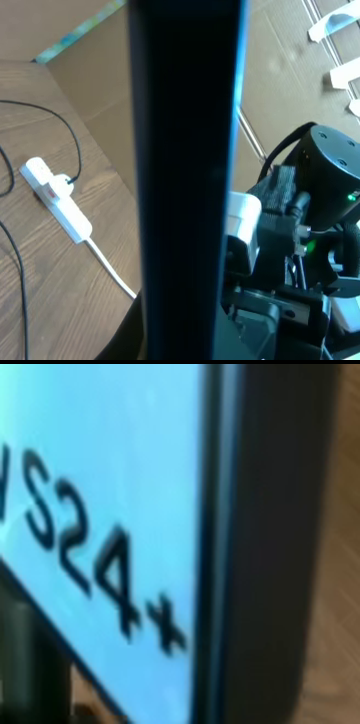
camera depth of the phone at pixel 57,371 (centimeters) ... 5.0
lens-to-spot at 359,714 distance (centimeters) ... 45.1
depth to the spot at 36,597 (centimeters) ... 6.6
depth reading for the spot at 187,512 (centimeters) ... 4.1
camera depth of the spot at 216,547 (centimeters) ... 4.0
range the spot at 128,593 to the spot at 249,375 (centimeters) ... 1.9
